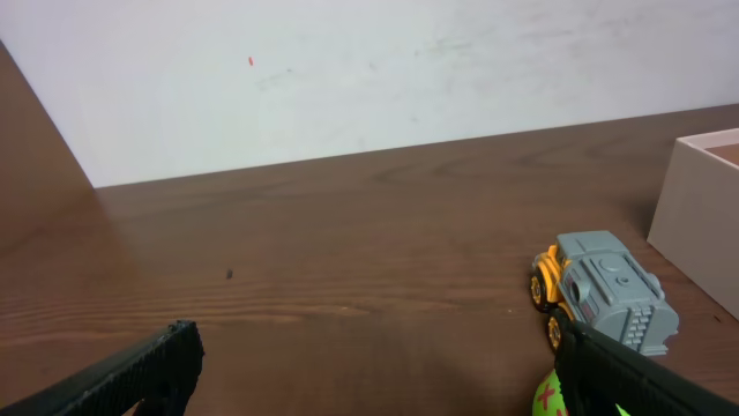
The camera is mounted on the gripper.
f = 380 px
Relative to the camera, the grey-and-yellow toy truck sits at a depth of 22.6cm.
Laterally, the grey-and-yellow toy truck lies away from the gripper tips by 13.5cm right.
